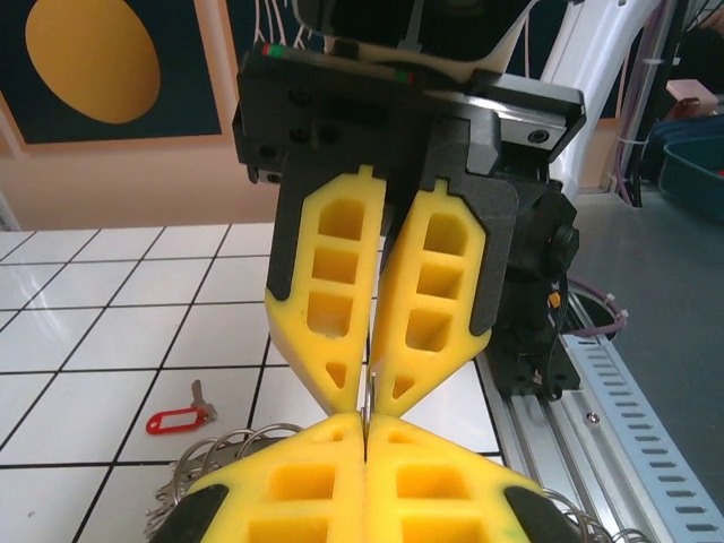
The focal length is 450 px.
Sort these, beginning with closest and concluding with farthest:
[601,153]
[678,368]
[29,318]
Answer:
[678,368]
[29,318]
[601,153]

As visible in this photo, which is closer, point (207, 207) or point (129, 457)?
point (129, 457)

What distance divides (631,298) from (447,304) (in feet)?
1.516

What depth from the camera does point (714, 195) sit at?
0.585 meters

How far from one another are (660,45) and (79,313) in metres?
0.788

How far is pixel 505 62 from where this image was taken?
0.406 feet

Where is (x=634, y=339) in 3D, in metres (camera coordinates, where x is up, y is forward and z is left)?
(-0.064, 0.431, -0.266)

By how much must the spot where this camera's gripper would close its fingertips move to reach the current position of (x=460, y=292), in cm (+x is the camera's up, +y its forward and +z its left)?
(3.0, 1.9, -2.4)

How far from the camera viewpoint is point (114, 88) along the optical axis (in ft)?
2.101

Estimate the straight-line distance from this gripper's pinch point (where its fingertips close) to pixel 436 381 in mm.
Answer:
25

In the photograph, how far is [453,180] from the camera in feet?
0.375

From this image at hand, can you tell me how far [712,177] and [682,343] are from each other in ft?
0.952

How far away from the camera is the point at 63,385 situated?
0.413m

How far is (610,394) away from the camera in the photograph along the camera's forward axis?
378 mm

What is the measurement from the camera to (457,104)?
119mm

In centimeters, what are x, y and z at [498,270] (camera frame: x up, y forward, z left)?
(0.1, 11.4, -3.5)

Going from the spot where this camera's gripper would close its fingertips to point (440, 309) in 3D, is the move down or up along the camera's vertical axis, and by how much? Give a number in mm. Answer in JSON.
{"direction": "up", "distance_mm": 25}

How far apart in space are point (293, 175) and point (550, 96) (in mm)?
78

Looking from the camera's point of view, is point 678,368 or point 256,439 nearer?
point 256,439

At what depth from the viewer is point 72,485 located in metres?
0.329

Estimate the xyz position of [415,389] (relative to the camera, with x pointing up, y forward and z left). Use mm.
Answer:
(-28, 110, -14)

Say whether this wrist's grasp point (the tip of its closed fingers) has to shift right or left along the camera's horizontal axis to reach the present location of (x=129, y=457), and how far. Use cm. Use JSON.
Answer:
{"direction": "left", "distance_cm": 18.2}

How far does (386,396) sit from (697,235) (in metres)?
0.651

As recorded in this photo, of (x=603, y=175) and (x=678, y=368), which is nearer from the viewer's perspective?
(x=678, y=368)

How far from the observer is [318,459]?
7.2 centimetres

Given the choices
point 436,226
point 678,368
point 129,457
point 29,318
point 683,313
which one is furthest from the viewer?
point 29,318

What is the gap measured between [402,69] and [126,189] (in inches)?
28.13
